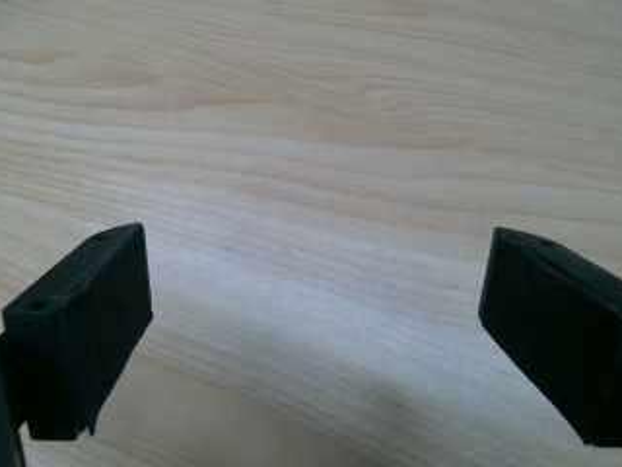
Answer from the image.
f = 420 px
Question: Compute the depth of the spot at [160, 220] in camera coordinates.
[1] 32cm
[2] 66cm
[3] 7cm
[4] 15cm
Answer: 4

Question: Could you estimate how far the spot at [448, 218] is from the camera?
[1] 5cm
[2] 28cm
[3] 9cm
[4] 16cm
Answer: 4

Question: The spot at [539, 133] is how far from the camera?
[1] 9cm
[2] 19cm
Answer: 2

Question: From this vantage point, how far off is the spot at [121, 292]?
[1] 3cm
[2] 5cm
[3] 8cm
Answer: 3

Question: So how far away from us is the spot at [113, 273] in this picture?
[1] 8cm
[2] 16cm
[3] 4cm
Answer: 1

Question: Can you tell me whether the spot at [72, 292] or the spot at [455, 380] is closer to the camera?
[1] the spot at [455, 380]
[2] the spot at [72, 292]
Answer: 2

